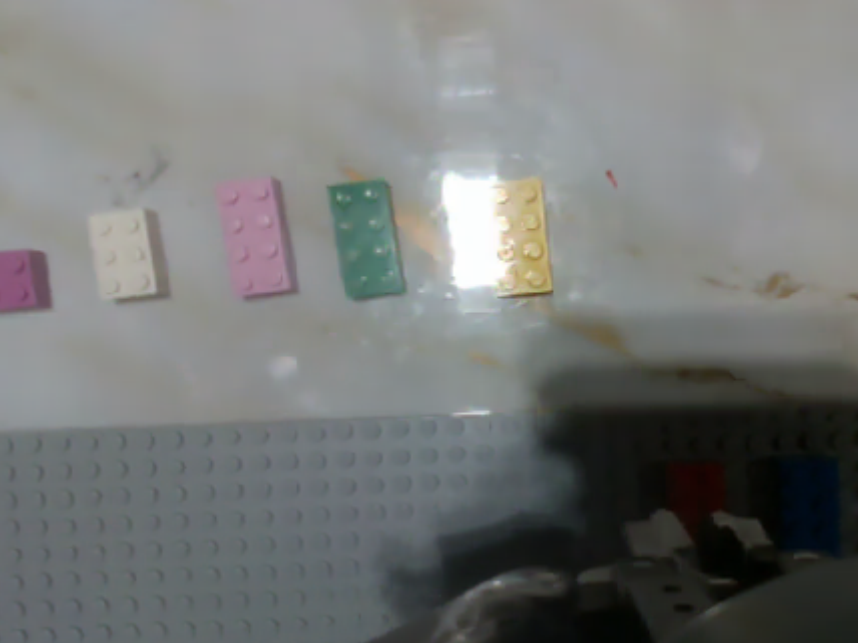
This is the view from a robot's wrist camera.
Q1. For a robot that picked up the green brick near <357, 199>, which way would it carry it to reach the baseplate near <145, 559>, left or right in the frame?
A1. left

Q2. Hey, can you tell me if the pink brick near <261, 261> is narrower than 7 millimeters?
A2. No

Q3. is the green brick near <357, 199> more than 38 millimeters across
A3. No

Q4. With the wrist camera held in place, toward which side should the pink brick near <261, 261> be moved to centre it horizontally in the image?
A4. right

